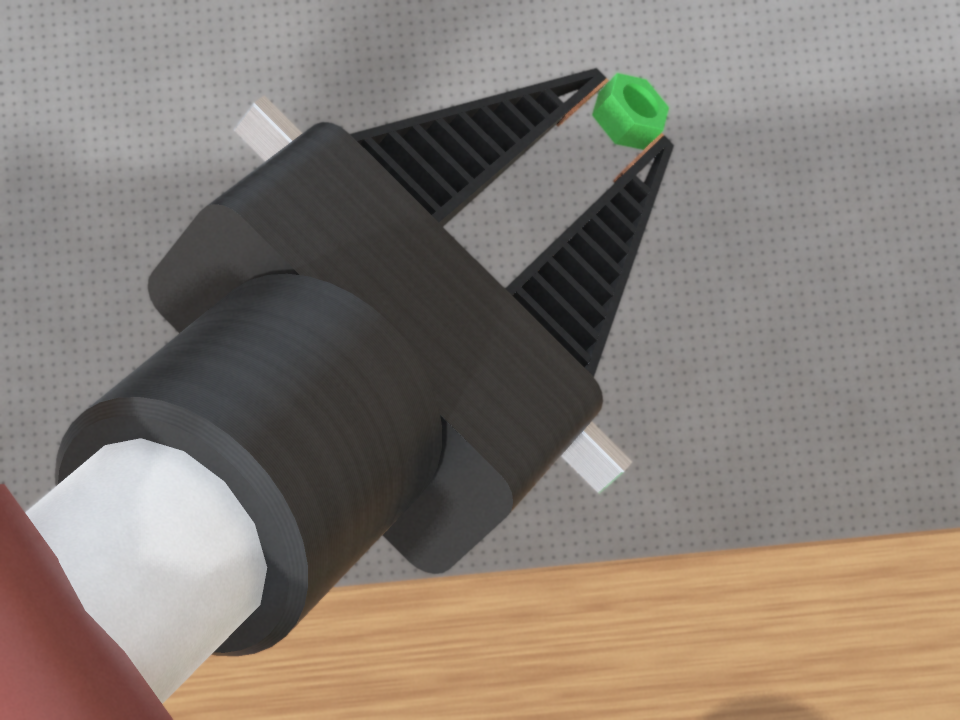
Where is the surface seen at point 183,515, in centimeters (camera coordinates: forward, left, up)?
(49.6, 6.2, -3.2)

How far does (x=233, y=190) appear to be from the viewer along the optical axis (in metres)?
0.567

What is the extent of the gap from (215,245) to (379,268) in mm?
40

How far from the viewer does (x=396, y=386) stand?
1.776 feet

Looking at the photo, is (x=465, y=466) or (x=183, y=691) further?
(x=183, y=691)

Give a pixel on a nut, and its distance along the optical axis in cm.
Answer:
(630, 111), 69.6 cm

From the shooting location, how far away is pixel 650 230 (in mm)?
1852

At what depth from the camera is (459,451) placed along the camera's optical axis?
562 millimetres

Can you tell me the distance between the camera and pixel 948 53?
1874mm

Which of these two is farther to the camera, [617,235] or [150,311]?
[150,311]

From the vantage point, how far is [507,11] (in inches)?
74.17

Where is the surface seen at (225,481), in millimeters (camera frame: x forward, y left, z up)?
(507, 54, -26)

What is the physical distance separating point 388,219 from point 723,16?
1333mm

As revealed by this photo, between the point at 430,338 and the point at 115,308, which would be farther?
the point at 115,308

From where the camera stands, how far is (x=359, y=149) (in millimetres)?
595

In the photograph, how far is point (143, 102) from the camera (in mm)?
1874

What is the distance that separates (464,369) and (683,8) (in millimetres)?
1350

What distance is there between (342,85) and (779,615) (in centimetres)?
104.8
